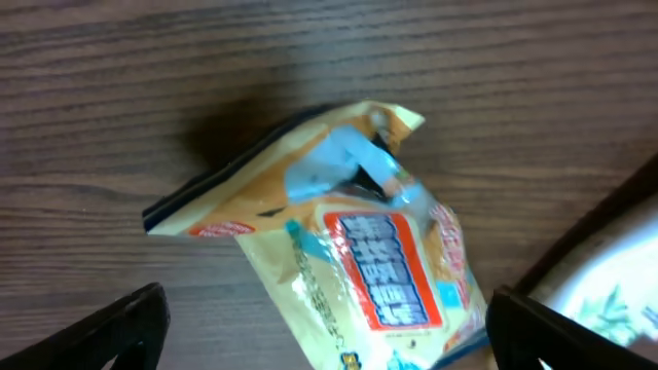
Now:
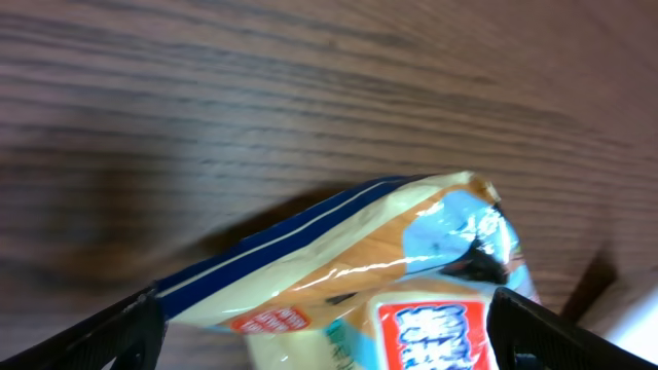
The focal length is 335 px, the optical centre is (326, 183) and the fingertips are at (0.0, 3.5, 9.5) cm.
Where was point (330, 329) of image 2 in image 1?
[291, 229]
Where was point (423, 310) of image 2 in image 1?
[358, 217]
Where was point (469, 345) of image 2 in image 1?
[400, 244]
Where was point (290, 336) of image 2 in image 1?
[260, 235]
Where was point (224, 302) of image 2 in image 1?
[174, 223]
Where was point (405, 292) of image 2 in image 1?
[336, 204]
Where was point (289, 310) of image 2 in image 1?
[230, 223]
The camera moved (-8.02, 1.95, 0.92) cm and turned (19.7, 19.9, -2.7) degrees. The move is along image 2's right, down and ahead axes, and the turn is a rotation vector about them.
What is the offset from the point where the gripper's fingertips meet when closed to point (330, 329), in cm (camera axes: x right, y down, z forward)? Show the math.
Match in image 1: (291, 229)
Lens distortion: small
Corrected for the turn = (291, 229) rotated by (-19.7, -19.9, 2.7) degrees = (143, 367)
Shift in x = 143 - 330 = -187 px
Pixels from centre = 143 - 326 = -183 px
Depth = (focal length × move right - pixels from centre × move ahead) / shift = (335 × (-8.02) - (-183) × 0.92) / (-187) = (-2686.7 - (-168.36)) / (-187) = -2518.34 / (-187) = 13.5 cm
Right of the camera = (x - centre x) × depth / focal length = (330 - 326) × 13.5 / 335 = 0.2 cm
Down from the camera = (y - centre y) × depth / focal length = (329 - 183) × 13.5 / 335 = 5.9 cm
From the fingertips = (right, down, depth) - fingertips = (0.2, 5.9, 13.5) - (0.0, 3.5, 9.5) = (0.2, 2.4, 4.0) cm
Between the fingers? no
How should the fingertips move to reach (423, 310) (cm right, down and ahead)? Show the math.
Match in image 1: (358, 217)
Lens distortion: small
Corrected for the turn = (358, 217) rotated by (-19.7, -19.9, 2.7) degrees = (231, 346)
Shift in x = 231 - 423 = -192 px
Pixels from centre = 231 - 326 = -95 px
Depth = (focal length × move right - pixels from centre × move ahead) / shift = (335 × (-8.02) - (-95) × 0.92) / (-192) = (-2686.7 - (-87.4)) / (-192) = -2599.3 / (-192) = 13.5 cm
Right of the camera = (x - centre x) × depth / focal length = (423 - 326) × 13.5 / 335 = 3.9 cm
Down from the camera = (y - centre y) × depth / focal length = (310 - 183) × 13.5 / 335 = 5.1 cm
From the fingertips = (right, down, depth) - fingertips = (3.9, 5.1, 13.5) - (0.0, 3.5, 9.5) = (3.9, 1.6, 4.0) cm
Between the fingers? no
